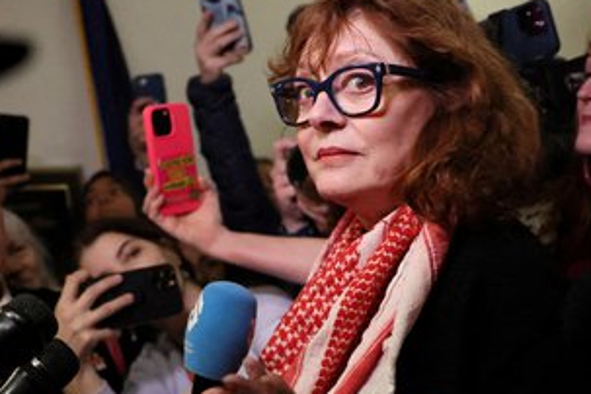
### I want to know how far the blue microphone at (207,369) is from the camera.
1.63 m.

